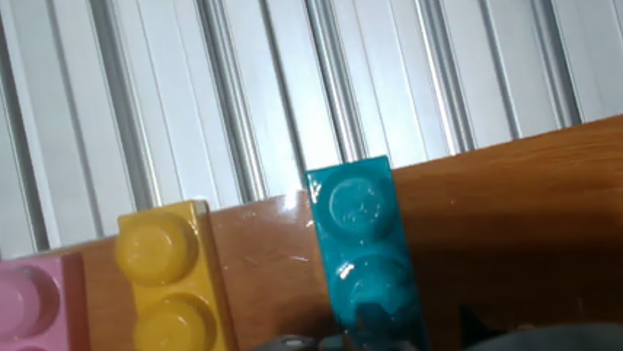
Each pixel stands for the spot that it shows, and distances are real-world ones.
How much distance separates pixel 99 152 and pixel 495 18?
177mm

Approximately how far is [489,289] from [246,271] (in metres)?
0.10

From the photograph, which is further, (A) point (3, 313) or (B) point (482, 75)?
(B) point (482, 75)

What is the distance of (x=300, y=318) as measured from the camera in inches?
10.74

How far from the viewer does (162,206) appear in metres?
0.26

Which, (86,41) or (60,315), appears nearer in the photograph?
(60,315)

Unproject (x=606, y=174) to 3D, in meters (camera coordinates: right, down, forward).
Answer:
(0.121, -0.001, 0.271)

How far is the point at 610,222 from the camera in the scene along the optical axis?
0.887 feet

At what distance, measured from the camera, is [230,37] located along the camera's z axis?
0.28m

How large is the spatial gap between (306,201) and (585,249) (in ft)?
0.38

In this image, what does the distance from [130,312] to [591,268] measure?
0.19m

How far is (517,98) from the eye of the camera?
275 millimetres

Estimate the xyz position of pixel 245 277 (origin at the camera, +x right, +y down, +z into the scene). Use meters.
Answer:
(-0.028, 0.043, 0.274)

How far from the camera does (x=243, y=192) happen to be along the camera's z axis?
27.9 cm

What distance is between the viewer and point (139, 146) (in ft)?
0.92

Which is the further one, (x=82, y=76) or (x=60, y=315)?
(x=82, y=76)

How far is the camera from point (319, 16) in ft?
0.92

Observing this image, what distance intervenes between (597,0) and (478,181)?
9.0 cm

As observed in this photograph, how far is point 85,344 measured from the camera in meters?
0.27

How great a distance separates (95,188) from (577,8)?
21.7cm

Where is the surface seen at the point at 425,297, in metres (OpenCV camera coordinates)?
(0.047, 0.051, 0.272)
